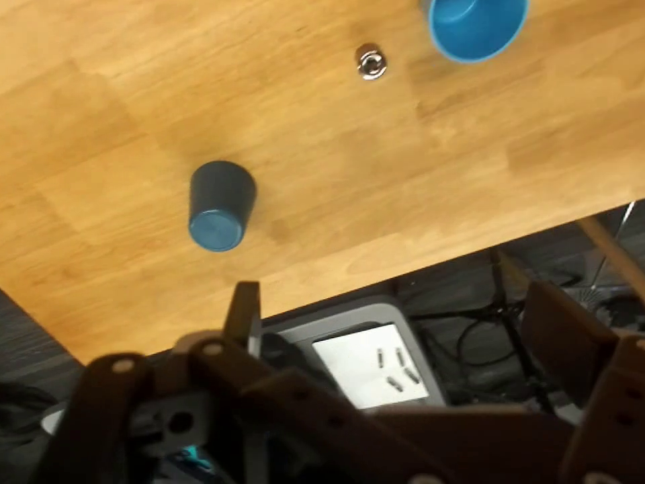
Query: Let me know the depth of point (120,75). (in metres)
Result: 0.483 metres
Query: Any dark cup in view?
Result: yes
Query: So how far away from us is point (572,269) in this picture (metres)?
Result: 1.684 metres
